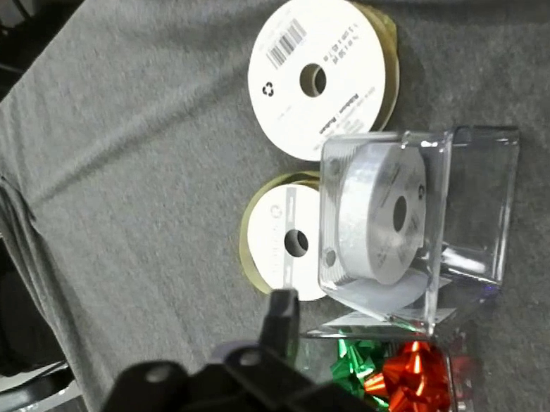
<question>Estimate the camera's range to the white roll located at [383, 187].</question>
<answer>~25.7 cm.</answer>
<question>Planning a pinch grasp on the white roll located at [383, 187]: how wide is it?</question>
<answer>~4.5 cm.</answer>
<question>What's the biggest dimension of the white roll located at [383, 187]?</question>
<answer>~7.1 cm.</answer>
